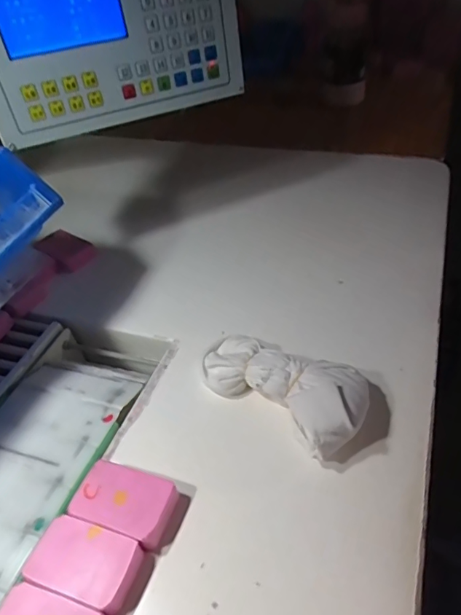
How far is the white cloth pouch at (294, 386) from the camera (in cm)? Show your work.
Endpoints: (218, 340), (358, 430)
Actual size ~ 14.9 cm
Size in the image = sqrt((358 - 218)**2 + (430 - 340)**2) = 166 px
Focal length ~ 480 px
Distance from the camera = focal length * actual size / size in the image = 480 * 14.9 / 166 = 43.1 cm
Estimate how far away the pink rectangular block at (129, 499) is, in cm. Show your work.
Endpoints: (82, 482), (169, 520)
Actual size ~ 7.3 cm
Size in the image = sqrt((169 - 82)**2 + (520 - 482)**2) = 95 px
Distance from the camera = focal length * actual size / size in the image = 480 * 7.3 / 95 = 36.9 cm
